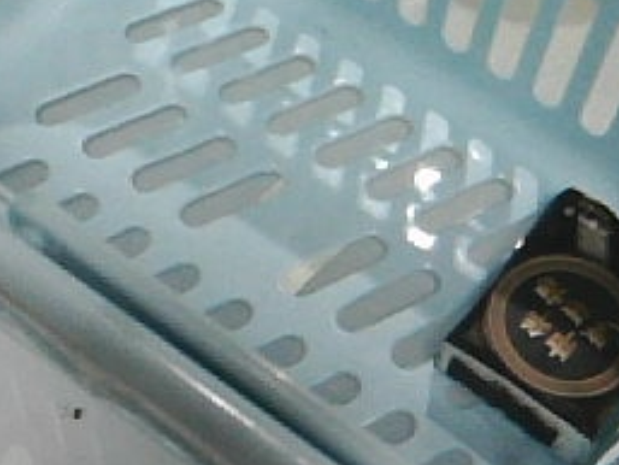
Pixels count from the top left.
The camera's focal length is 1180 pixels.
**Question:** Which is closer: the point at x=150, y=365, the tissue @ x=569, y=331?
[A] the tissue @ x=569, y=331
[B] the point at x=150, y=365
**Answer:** B

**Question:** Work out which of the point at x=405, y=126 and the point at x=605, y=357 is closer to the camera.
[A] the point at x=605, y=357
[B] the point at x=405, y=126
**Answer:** A

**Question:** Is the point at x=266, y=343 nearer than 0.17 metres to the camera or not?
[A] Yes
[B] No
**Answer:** B

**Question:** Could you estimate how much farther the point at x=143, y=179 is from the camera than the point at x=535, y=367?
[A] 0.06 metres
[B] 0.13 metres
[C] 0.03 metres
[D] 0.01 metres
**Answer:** A

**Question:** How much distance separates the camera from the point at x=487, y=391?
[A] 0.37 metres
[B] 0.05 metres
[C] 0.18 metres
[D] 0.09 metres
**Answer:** A

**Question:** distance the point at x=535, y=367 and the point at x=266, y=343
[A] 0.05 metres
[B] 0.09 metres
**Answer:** B

